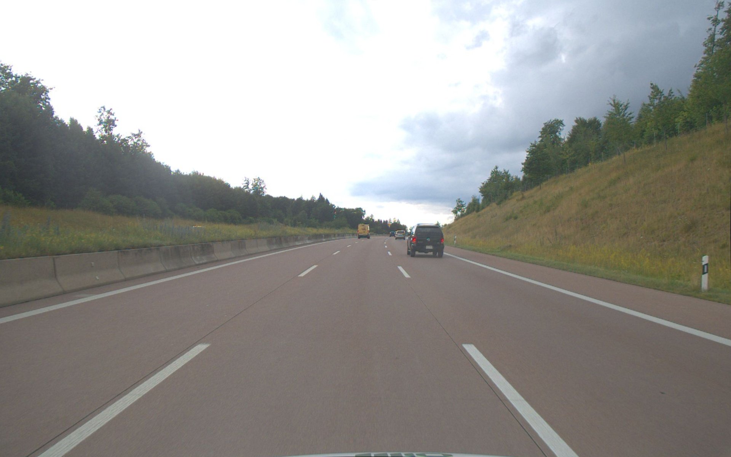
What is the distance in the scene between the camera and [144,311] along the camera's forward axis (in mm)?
11055

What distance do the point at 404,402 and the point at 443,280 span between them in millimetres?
12933

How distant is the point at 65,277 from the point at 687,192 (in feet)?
108

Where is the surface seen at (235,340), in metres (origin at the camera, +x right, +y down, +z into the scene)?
(-1.82, 1.48, 8.25)

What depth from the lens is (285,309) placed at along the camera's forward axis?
37.4 ft

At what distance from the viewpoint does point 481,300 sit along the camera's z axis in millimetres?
13435

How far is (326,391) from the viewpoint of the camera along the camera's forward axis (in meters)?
5.76

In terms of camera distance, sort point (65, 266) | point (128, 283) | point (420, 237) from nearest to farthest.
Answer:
point (65, 266)
point (128, 283)
point (420, 237)

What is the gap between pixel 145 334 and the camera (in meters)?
8.64

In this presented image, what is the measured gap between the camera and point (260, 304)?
12145 millimetres

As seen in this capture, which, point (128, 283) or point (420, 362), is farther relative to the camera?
point (128, 283)

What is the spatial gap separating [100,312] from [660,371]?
351 inches

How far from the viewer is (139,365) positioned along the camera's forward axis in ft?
22.1

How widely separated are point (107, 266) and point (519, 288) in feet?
35.8

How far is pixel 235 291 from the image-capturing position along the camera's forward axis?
14632 mm

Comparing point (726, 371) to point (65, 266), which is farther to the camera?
point (65, 266)

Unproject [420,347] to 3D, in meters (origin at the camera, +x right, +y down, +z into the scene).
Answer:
(0.63, 1.51, 7.92)

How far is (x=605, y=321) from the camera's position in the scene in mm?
10543

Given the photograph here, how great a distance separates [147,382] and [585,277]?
17352 mm

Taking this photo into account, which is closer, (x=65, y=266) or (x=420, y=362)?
(x=420, y=362)

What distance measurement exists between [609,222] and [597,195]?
12627 millimetres

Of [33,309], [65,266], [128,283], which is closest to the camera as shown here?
[33,309]

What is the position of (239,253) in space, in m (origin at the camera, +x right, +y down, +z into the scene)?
(-6.89, 1.45, 32.13)
